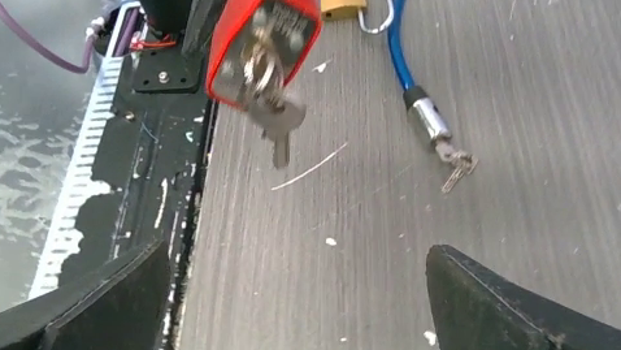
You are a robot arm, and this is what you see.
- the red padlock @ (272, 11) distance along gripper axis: 1.0 inches.
